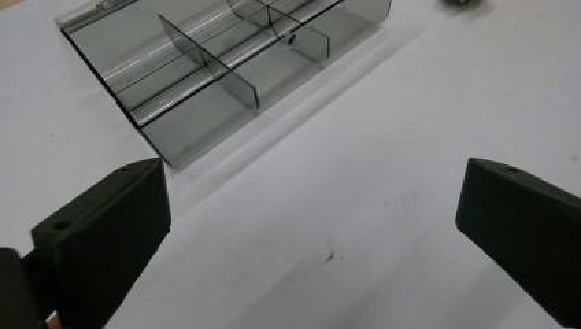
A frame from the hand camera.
What's the spatial distance between the surface at x=199, y=113 and the surface at x=518, y=147? (in cm) A rough figure will do. Just the number.
19
Depth to the surface at x=281, y=113, please. (in cm) A rough figure will do. Just the number.
19
Could you estimate how far the surface at x=266, y=36 is from the camera? (in cm) A rough figure will do. Just the number.
22
